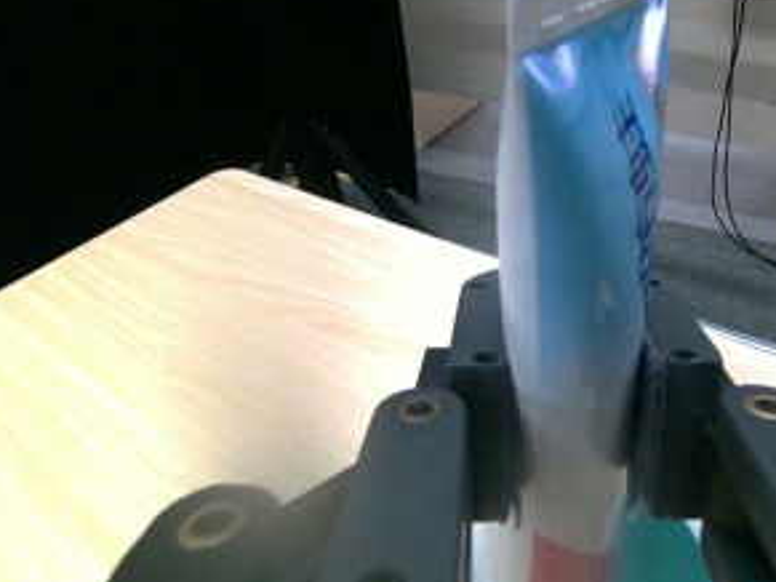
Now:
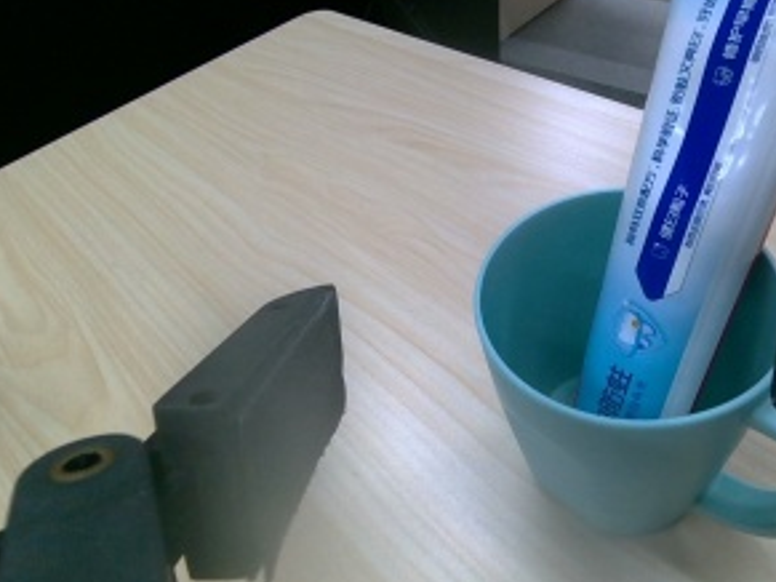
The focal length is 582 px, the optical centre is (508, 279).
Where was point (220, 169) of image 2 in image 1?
[115, 366]
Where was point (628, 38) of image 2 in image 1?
hidden
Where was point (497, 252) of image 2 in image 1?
hidden
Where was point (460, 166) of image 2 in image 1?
[377, 352]
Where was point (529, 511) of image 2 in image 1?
out of view
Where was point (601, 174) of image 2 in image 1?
hidden
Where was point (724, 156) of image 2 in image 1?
hidden
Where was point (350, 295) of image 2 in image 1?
hidden
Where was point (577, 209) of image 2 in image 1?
hidden
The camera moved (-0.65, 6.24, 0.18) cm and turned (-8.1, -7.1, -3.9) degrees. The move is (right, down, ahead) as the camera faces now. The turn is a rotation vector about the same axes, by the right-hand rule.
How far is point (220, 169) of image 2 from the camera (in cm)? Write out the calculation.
Match in image 1: (115, 366)
Lens distortion: small
With the camera's turn undone = (115, 366) rotated by (8.1, 7.1, 3.9) degrees = (213, 257)
Disparity in y = 257 - 169 = 88 px
Pixels from centre = 257 - 279 = -22 px
Depth = (focal length · move down - pixels from centre · move ahead) / disparity = (582 · 6.24 - (-22) · 0.18) / 88 = (3631.68 - (-3.96)) / 88 = 3635.64 / 88 = 41.3 cm
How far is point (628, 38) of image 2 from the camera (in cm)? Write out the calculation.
Match in image 1: hidden, so can't triangulate
Depth ≈ 179.7 cm
